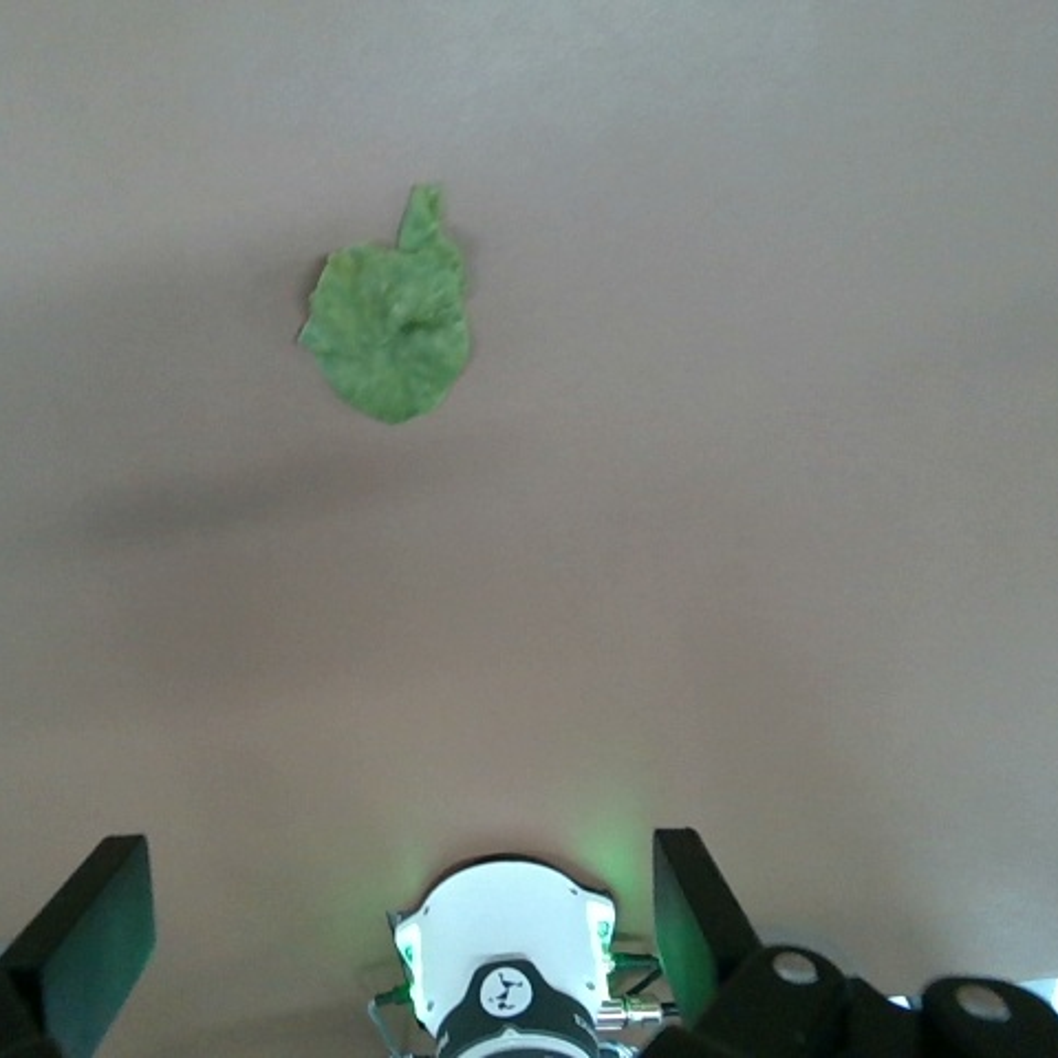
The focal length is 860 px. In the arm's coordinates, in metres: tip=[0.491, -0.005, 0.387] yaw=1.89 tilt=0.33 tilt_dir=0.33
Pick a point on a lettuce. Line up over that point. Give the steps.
Lettuce: pixel (391, 331)
Where the gripper would land: (433, 351)
Gap right in the picture ≈ -0.024 m
Gap up in the picture ≈ 0.013 m
Picture right, in the arm's axes = (cos(yaw), sin(yaw)) = (cos(1.89), sin(1.89)) = (-0.314, 0.949)
Picture up, in the arm's axes = (-sin(yaw), cos(yaw)) = (-0.949, -0.314)
Move = gap right × picture right + gap up × picture up = -0.024 × (-0.314, 0.949) + 0.013 × (-0.949, -0.314) = (-0.005, -0.027) m
Target = tip + move = (0.491, -0.005) + (-0.005, -0.027) = (0.486, -0.032) m
Length of the move = √((-0.005)² + (-0.027)²) = 0.027 m
Lined up already (within 0.02 m)? 0.027 ≥ 0.02, so no
